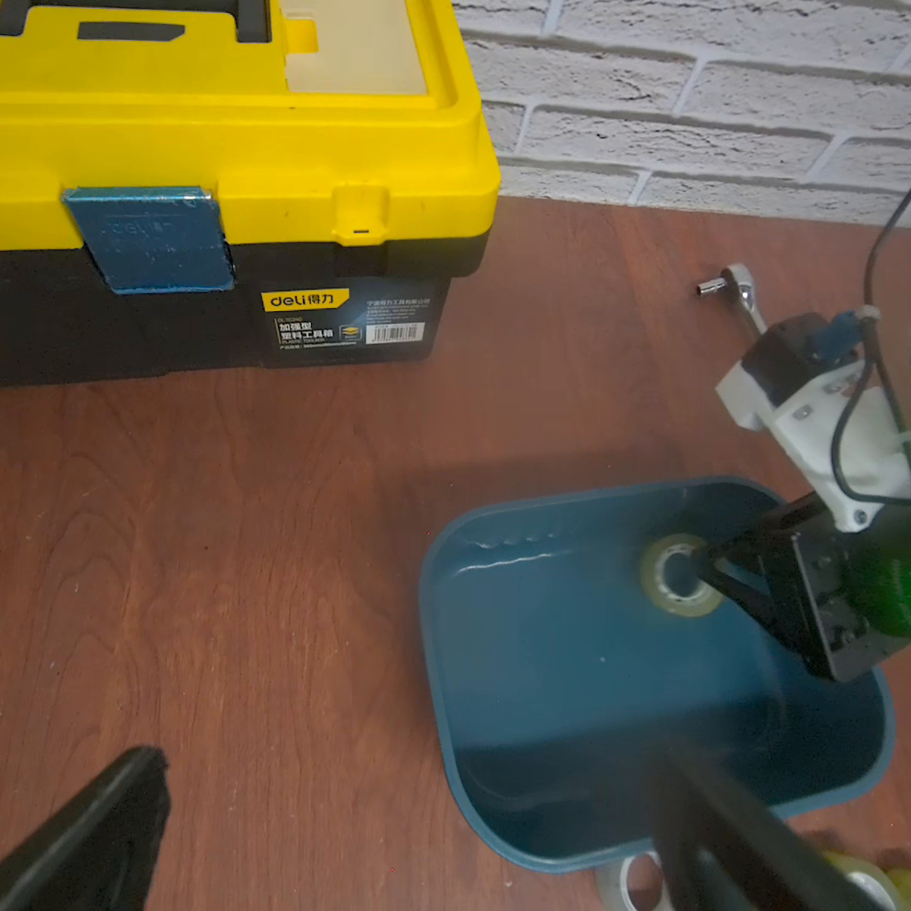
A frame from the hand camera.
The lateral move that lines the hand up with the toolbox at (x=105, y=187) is 14 cm to the left.
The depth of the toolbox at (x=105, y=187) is 24 cm.
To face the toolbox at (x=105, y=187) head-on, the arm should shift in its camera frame up.
